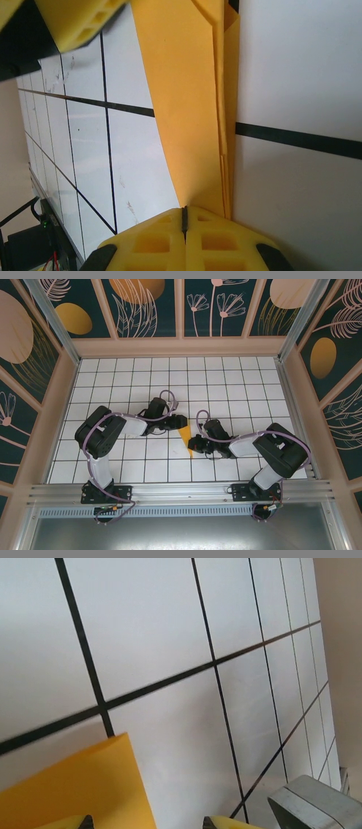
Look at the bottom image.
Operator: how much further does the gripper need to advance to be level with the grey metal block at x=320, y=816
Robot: 2.0 cm.
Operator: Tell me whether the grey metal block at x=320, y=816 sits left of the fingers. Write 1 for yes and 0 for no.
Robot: 0
